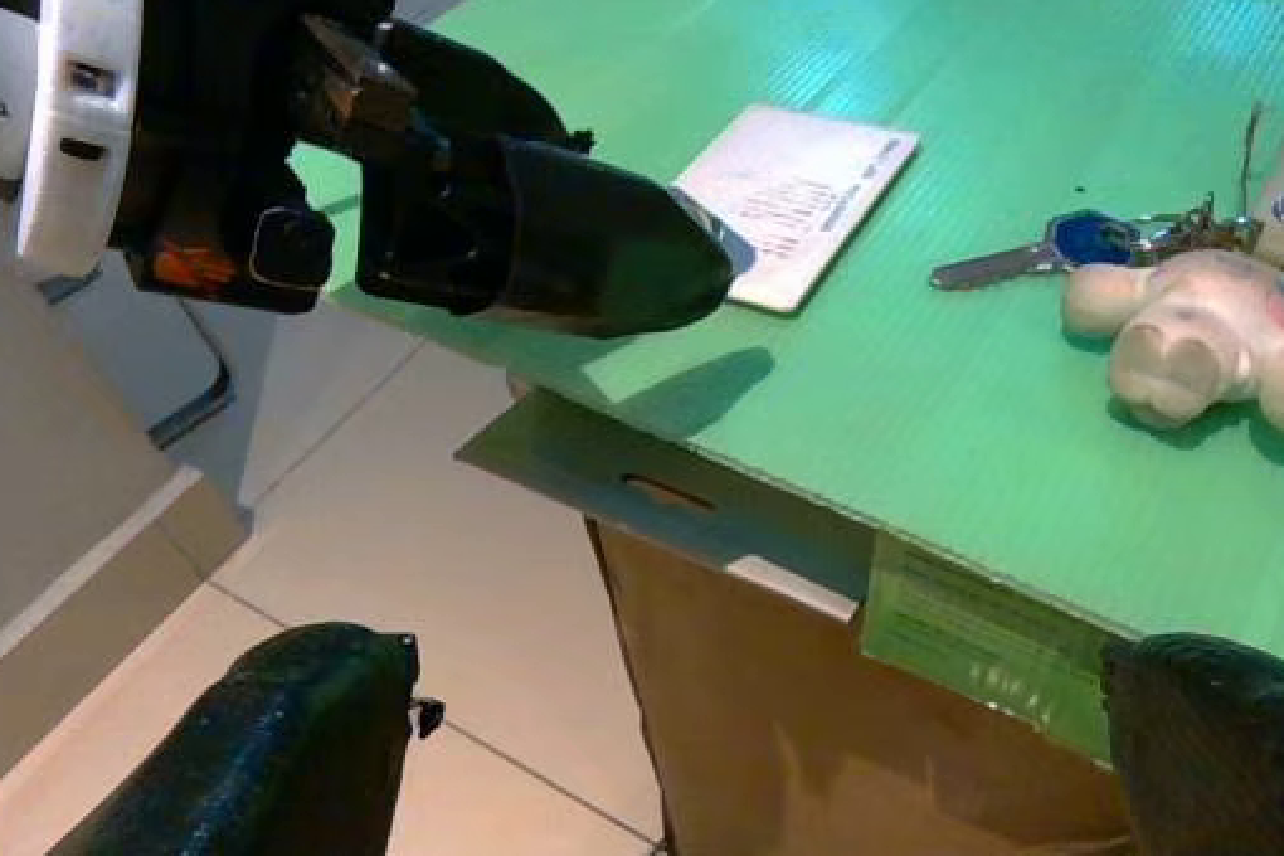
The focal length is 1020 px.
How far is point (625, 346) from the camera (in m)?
0.22
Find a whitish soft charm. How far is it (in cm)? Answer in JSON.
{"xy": [1217, 323], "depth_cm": 18.3}
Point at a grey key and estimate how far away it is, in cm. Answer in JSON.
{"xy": [1086, 235], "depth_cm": 22.6}
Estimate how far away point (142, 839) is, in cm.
6.3
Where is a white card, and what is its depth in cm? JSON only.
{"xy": [791, 177], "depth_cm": 25.0}
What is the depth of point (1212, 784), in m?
0.08
